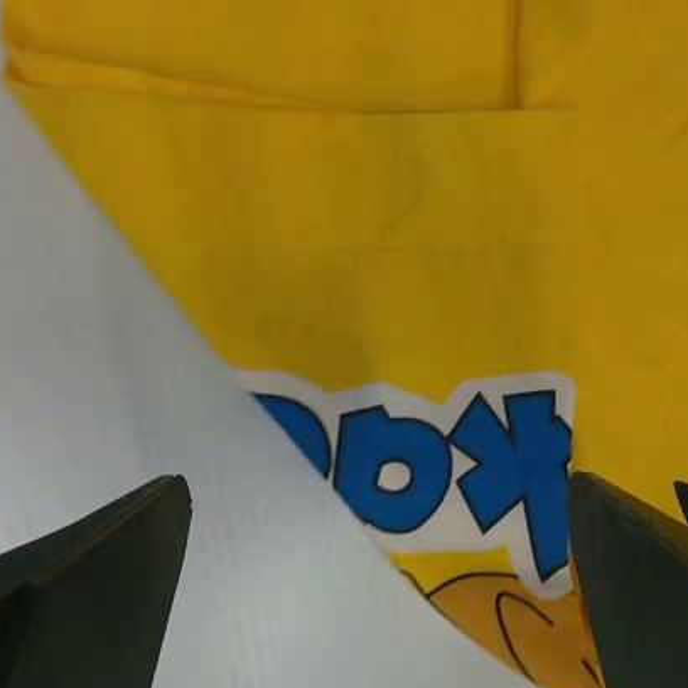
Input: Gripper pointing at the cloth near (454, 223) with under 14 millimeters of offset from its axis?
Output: No.
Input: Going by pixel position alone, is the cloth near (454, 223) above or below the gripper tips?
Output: Above.
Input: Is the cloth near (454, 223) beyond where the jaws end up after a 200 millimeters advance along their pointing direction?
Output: No.
